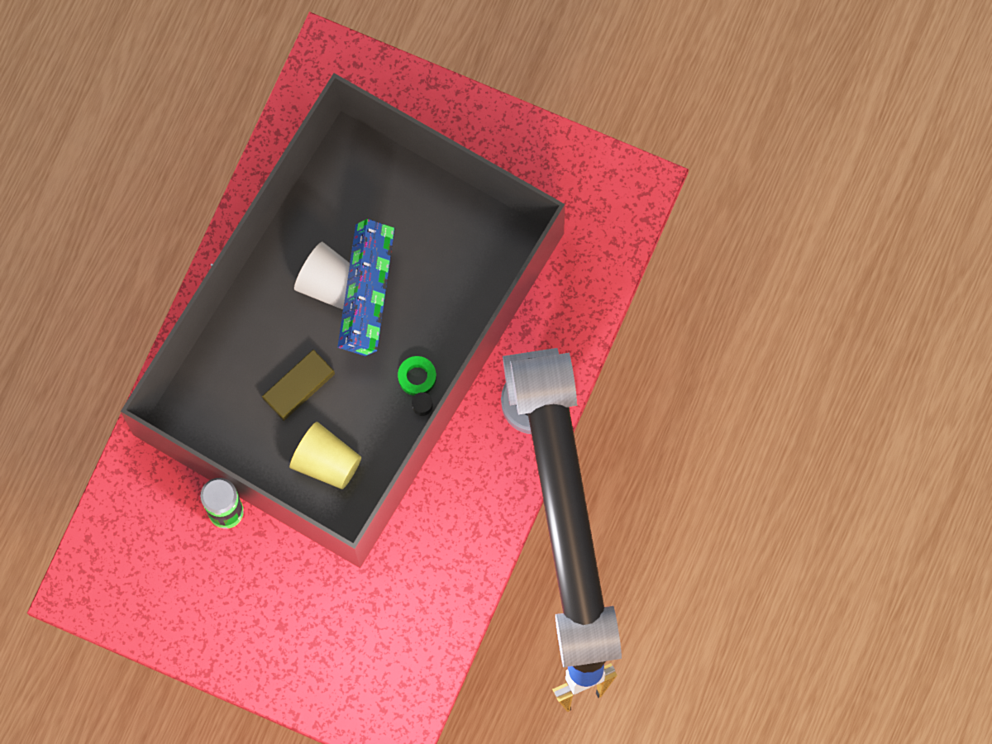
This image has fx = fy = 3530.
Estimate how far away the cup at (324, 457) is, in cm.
526.6
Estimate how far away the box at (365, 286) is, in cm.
547.0
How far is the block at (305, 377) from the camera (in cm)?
534.5
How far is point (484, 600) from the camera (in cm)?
525.7
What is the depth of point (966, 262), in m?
6.005
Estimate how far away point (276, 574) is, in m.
5.268
